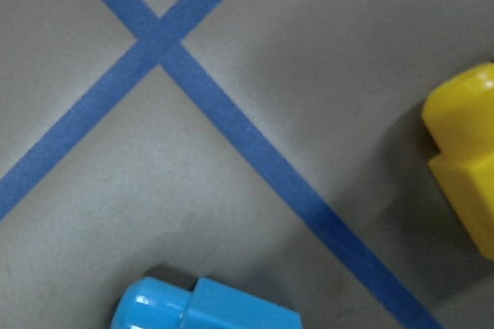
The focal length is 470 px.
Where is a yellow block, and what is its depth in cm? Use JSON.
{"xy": [485, 122], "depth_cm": 12.6}
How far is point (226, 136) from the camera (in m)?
0.156
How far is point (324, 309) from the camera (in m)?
0.163
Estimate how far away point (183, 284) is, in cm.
16.5
